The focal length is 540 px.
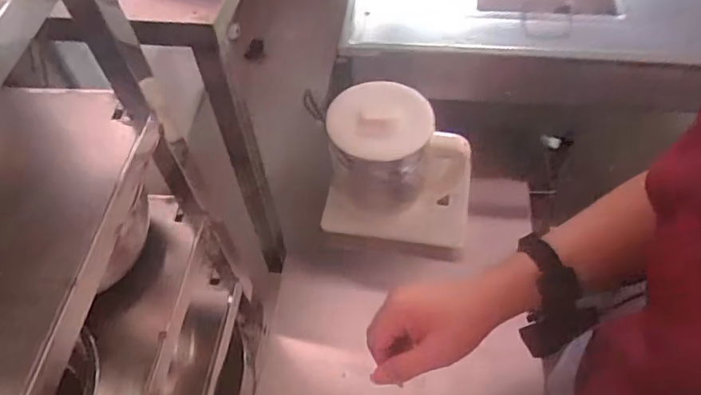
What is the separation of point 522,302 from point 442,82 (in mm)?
713

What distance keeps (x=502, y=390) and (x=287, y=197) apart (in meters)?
0.544

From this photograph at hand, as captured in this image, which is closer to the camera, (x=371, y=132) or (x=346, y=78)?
(x=371, y=132)

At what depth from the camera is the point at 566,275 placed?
0.495 meters

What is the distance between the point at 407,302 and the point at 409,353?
0.046 meters

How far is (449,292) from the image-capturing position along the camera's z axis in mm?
503

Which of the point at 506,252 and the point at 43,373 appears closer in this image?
the point at 43,373

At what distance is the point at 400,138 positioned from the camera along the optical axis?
76.2 centimetres

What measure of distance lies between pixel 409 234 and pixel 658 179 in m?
0.430

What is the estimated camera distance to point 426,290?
50.3 centimetres

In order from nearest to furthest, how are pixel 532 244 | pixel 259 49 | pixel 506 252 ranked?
1. pixel 532 244
2. pixel 506 252
3. pixel 259 49

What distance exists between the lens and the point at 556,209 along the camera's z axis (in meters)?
1.369

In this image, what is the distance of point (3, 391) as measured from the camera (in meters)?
0.344

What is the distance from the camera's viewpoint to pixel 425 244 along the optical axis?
0.878 metres

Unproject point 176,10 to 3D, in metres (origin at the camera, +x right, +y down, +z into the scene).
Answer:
(-0.235, -0.251, 0.723)

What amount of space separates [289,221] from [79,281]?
69.8cm

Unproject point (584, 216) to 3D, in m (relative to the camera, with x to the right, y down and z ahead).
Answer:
(0.231, 0.019, 0.531)

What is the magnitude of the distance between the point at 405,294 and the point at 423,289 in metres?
0.018

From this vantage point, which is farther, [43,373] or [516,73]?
[516,73]

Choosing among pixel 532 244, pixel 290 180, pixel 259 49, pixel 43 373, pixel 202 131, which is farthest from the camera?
pixel 259 49

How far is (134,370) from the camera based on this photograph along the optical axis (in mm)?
592

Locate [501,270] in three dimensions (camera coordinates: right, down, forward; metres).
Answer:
(0.144, 0.069, 0.510)

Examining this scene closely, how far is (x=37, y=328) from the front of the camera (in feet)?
1.176
